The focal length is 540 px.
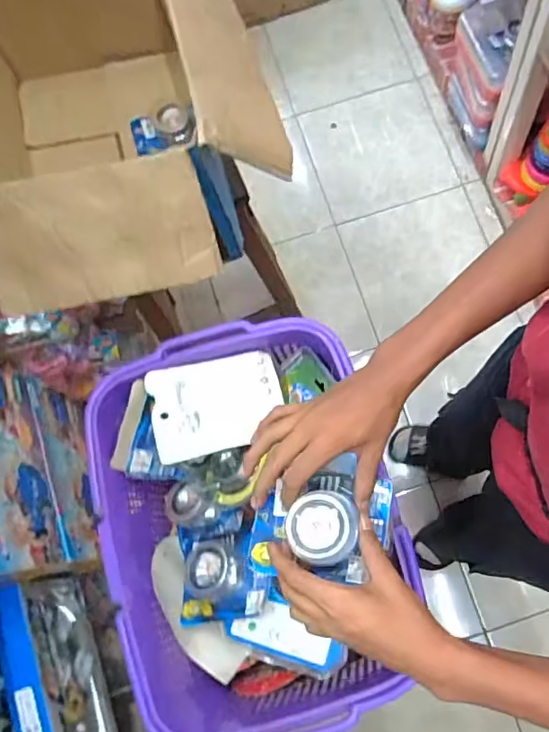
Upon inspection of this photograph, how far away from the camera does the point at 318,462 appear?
1.434 feet

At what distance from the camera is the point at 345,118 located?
70.87 inches

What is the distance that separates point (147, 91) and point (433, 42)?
116.2cm

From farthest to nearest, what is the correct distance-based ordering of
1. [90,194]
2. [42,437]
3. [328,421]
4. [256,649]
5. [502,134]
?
[502,134] → [42,437] → [90,194] → [256,649] → [328,421]

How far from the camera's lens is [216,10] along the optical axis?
777 mm

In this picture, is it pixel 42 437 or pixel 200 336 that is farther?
pixel 42 437

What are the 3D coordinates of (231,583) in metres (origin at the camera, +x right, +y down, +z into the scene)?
(-0.039, 0.249, 0.590)

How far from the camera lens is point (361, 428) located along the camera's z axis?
1.414 ft

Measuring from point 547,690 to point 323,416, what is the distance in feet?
0.85

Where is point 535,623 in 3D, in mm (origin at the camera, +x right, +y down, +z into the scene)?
(667, 660, 1195)

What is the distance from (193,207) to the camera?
67.3cm

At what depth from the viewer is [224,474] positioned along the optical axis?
0.61 metres

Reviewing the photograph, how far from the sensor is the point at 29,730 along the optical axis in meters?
0.67

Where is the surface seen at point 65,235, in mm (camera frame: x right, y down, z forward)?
(-219, -134, 677)

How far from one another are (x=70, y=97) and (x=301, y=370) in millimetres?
664

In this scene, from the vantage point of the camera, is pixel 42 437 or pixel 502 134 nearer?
pixel 42 437

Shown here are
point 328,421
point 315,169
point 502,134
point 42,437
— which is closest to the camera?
point 328,421

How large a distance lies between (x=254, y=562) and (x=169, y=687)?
0.22 meters

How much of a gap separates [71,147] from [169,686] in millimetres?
834

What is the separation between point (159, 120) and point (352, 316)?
75.7cm

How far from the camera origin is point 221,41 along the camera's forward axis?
728 millimetres

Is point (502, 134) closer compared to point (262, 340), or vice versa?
point (262, 340)

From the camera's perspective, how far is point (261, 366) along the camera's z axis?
2.041 ft
